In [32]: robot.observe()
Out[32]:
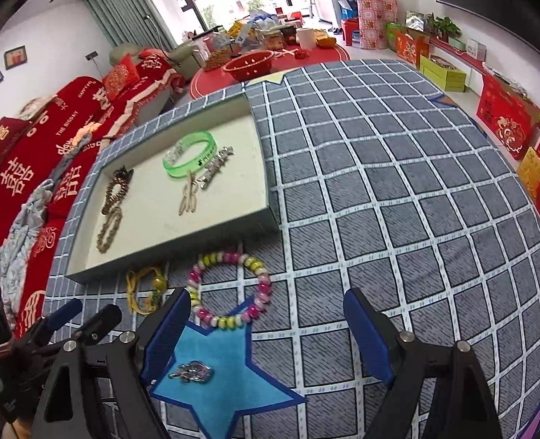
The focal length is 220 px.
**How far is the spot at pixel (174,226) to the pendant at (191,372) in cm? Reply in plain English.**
It comes to 14.3 centimeters.

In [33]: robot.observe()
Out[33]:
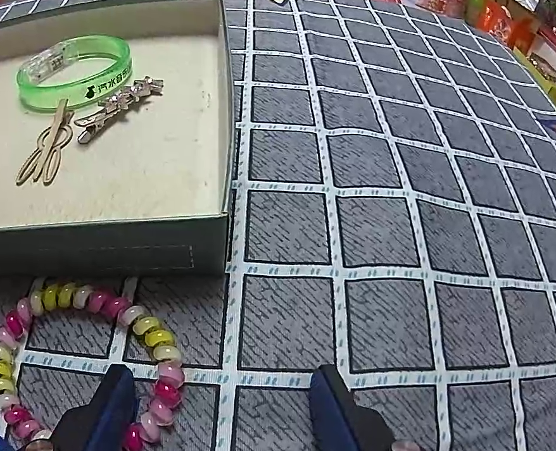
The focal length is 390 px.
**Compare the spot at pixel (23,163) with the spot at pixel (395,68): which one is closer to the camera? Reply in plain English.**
Closer: the spot at pixel (23,163)

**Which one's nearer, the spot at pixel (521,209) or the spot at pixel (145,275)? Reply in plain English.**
The spot at pixel (145,275) is the nearer one.

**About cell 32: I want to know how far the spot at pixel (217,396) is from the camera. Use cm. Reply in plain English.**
I'd say 12.3 centimeters.

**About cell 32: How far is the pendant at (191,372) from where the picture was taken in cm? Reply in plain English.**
Approximately 13.3 centimeters.

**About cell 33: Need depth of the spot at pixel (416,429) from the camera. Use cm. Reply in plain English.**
The depth is 11.6 centimeters.

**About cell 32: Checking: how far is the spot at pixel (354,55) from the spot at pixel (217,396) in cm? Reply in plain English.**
Just about 109.0 centimeters.

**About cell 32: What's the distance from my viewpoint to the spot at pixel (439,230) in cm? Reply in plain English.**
Roughly 14.3 centimeters from the viewpoint.

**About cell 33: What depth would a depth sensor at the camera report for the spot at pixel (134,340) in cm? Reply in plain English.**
12.3 centimeters, roughly.

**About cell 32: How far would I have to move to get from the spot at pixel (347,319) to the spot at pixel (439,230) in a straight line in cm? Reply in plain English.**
Looks like 11.5 centimeters.

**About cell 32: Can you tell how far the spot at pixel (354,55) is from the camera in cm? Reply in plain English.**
The depth is 70.8 centimeters.

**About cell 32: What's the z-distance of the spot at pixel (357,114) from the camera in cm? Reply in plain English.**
It's about 24.1 centimeters away.

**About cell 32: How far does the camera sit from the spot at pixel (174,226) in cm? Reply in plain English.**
Approximately 21.7 centimeters.

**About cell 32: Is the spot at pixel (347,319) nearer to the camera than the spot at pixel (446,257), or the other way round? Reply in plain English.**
The nearer one is the spot at pixel (347,319).

